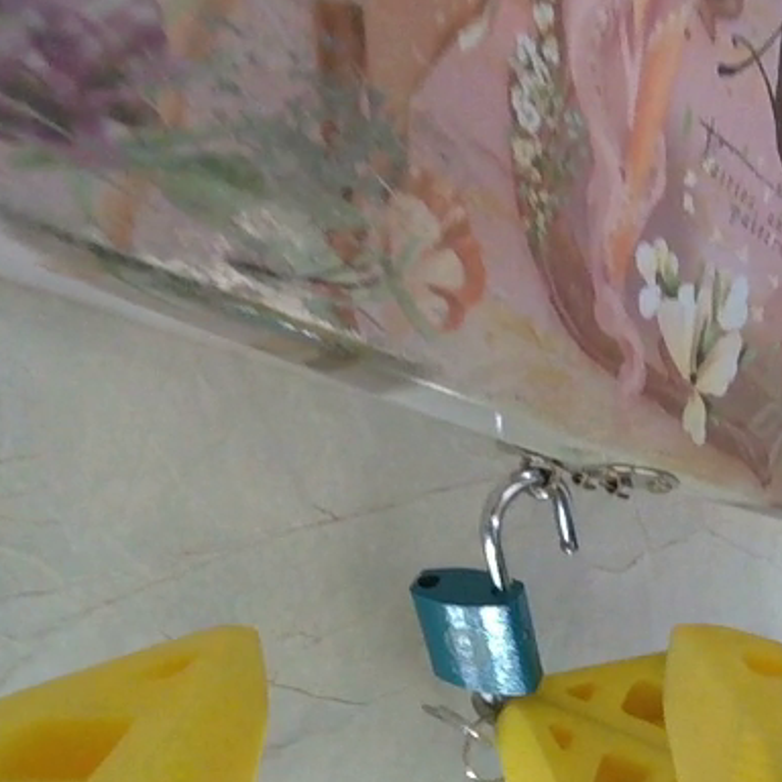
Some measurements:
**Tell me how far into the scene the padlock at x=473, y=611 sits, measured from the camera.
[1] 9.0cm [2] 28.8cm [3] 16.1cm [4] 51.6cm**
[3]

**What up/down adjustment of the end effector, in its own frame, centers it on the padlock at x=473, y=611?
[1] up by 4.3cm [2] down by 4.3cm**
[2]

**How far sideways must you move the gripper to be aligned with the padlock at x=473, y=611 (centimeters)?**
Right by 0.2cm

